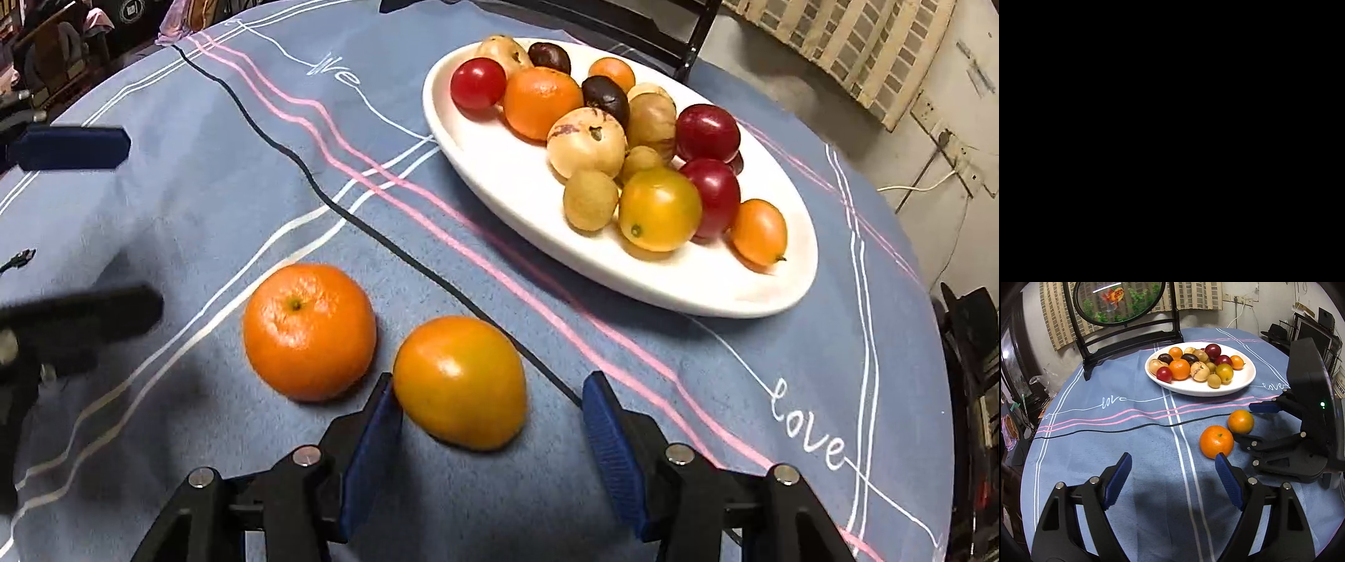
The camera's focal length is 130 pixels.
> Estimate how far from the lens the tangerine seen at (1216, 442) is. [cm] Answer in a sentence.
As far as I can tell, the tangerine seen at (1216, 442) is 14.6 cm from the camera.
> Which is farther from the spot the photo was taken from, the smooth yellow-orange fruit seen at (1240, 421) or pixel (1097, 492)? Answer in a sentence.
Comparing the smooth yellow-orange fruit seen at (1240, 421) with pixel (1097, 492), the object at greater depth is the smooth yellow-orange fruit seen at (1240, 421).
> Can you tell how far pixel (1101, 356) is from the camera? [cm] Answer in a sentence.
The distance between the camera and pixel (1101, 356) comes out to 38.7 cm.
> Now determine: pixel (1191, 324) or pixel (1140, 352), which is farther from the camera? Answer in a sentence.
Checking pixel (1191, 324) against pixel (1140, 352), the farther from the camera turns out to be pixel (1191, 324).
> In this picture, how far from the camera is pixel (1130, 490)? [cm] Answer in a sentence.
The depth of pixel (1130, 490) is 14.2 cm.
